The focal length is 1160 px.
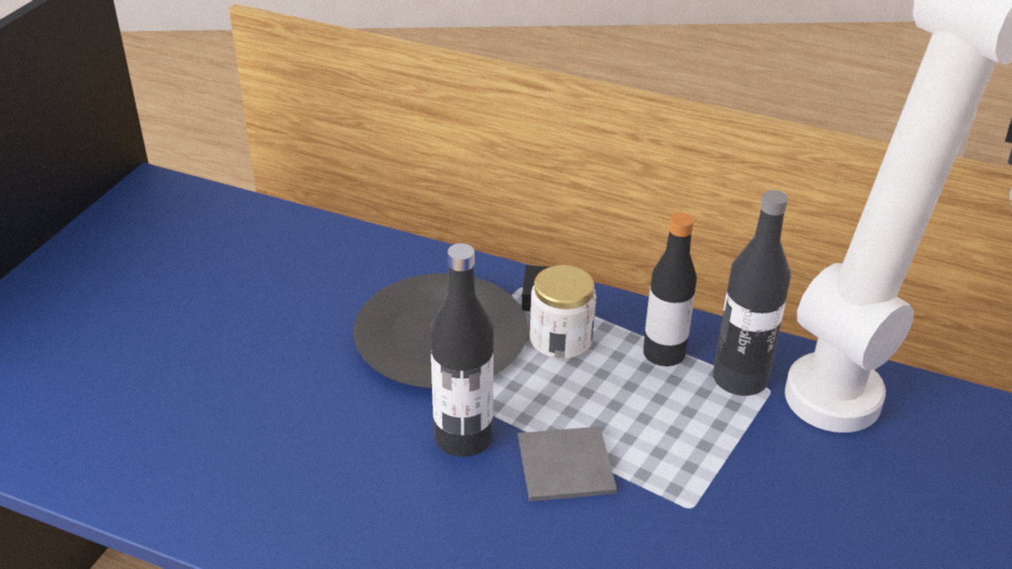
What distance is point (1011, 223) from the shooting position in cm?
179.5

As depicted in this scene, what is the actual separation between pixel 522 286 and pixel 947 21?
2.277 feet

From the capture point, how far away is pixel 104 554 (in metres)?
2.187

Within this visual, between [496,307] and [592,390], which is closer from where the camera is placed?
[592,390]

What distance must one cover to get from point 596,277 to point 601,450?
29.43 inches

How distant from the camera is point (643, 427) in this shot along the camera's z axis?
152.2cm

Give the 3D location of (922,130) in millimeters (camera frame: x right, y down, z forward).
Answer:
(470, -174, 1309)

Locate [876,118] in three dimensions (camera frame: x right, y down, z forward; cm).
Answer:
(110.9, -49.8, 346.9)

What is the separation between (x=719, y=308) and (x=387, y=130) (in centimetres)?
69.9

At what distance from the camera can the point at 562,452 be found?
147.4cm

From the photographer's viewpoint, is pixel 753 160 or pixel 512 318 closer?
pixel 512 318

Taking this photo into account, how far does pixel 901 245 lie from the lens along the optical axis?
4.516 ft

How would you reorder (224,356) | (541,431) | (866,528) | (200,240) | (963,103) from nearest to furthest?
(963,103) < (866,528) < (541,431) < (224,356) < (200,240)

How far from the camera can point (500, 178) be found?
2.137 meters

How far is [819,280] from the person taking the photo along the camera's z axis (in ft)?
4.797

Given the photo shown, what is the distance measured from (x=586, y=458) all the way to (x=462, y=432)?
160mm

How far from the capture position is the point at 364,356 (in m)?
1.600

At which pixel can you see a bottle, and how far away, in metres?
[462, 363], 1.375 metres
